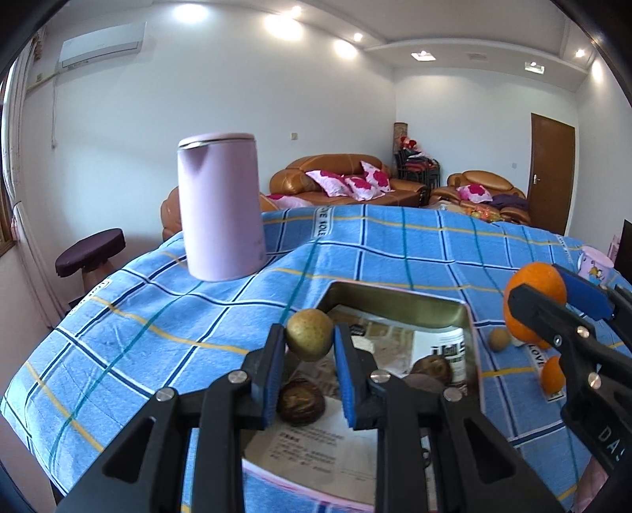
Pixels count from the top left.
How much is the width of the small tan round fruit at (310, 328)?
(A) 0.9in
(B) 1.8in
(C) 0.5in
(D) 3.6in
A
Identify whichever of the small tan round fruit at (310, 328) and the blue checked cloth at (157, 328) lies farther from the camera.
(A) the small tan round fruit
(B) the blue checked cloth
B
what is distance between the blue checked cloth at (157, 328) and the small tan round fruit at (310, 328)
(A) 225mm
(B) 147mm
A
